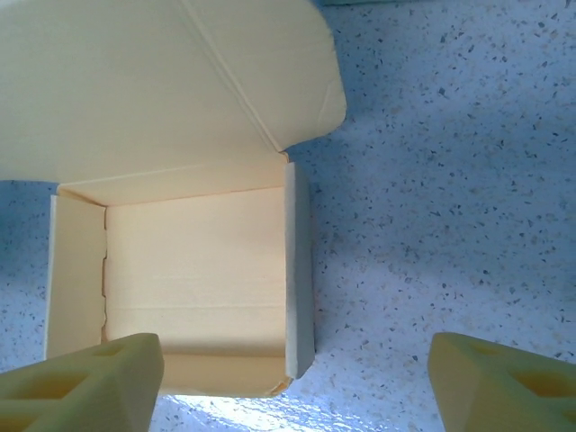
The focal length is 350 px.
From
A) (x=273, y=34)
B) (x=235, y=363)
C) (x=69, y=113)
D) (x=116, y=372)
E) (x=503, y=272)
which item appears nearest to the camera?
(x=116, y=372)

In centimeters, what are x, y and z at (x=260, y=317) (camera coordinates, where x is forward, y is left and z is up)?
(20.6, 1.7, -5.7)

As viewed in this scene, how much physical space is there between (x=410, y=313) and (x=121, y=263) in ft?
0.611

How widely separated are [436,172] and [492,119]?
1.58 inches

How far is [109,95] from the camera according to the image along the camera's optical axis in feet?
0.418

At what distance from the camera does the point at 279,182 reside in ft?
0.678

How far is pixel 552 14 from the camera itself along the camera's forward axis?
0.602 ft

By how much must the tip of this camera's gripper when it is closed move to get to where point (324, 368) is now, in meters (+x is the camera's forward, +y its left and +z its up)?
(0.100, -0.018, -0.047)

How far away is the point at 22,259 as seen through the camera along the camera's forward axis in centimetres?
26.3

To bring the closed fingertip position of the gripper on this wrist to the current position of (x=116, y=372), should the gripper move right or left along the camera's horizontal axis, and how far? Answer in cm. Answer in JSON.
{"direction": "left", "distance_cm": 3.7}

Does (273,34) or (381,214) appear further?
(381,214)

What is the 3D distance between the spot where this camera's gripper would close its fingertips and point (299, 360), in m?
0.070

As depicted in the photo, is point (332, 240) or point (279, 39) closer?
point (279, 39)

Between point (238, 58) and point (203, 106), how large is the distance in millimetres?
30

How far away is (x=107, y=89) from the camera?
0.407 feet

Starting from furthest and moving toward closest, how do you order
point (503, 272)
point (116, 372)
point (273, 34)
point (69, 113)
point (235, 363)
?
1. point (235, 363)
2. point (503, 272)
3. point (69, 113)
4. point (273, 34)
5. point (116, 372)

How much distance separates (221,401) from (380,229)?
13.7 centimetres

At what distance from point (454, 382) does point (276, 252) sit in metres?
0.137

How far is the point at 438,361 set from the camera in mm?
88

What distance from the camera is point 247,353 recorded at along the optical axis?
20.3 centimetres

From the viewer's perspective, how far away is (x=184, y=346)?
0.712 ft

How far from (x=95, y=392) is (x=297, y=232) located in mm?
113

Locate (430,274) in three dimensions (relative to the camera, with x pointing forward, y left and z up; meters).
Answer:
(0.184, -0.074, -0.029)

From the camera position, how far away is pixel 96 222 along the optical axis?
0.237 m

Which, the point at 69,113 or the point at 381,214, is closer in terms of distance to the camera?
the point at 69,113

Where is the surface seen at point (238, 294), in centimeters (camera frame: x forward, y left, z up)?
(21.2, 3.0, -4.5)

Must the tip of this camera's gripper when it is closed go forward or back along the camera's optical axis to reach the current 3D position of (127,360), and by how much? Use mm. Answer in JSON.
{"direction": "back", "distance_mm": 17}
